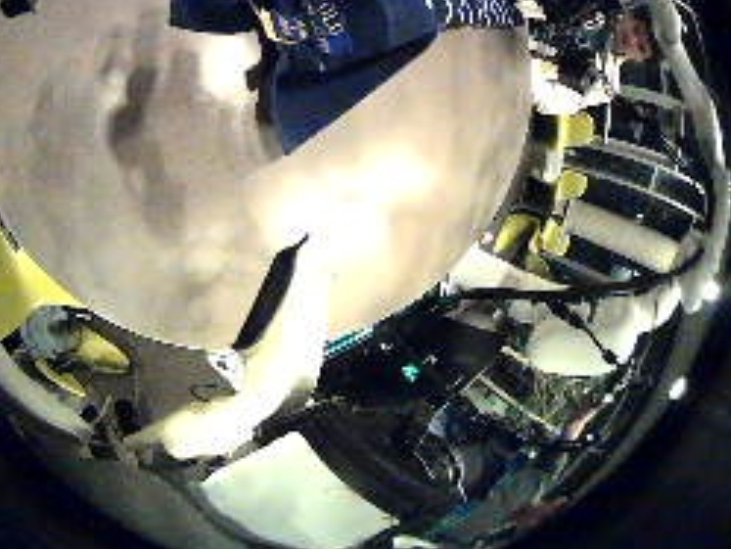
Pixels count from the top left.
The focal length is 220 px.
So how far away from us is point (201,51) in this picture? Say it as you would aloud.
Sixty-three millimetres

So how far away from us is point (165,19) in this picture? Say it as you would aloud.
Thirty-four millimetres

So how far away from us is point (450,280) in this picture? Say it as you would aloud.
Five hundred twenty-eight millimetres

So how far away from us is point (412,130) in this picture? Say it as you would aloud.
One hundred ninety-one millimetres

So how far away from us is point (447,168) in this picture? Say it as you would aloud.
Two hundred fifty-four millimetres

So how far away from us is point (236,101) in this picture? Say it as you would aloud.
Ninety-seven millimetres

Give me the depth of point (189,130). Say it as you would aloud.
Ninety-two millimetres

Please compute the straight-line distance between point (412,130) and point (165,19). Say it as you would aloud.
Two hundred thirty-five millimetres

